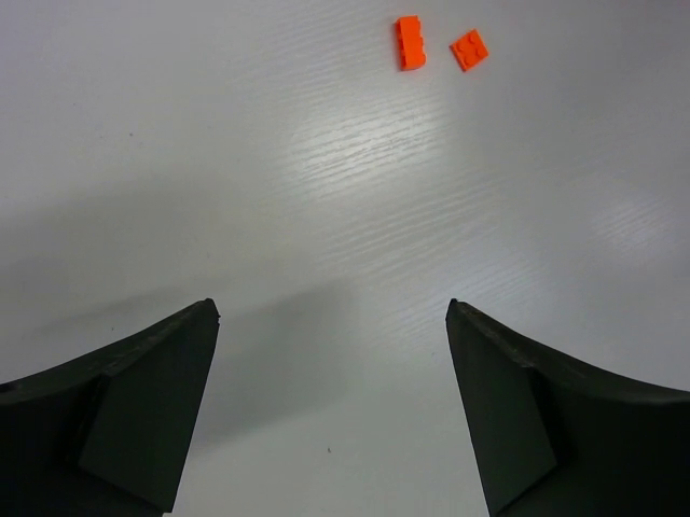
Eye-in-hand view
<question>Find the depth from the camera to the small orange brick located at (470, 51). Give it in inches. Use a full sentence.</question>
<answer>The distance from the camera to the small orange brick located at (470, 51) is 8.8 inches.</answer>
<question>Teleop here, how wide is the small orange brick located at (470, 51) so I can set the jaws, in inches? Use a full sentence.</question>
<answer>The small orange brick located at (470, 51) has a width of 0.7 inches.</answer>
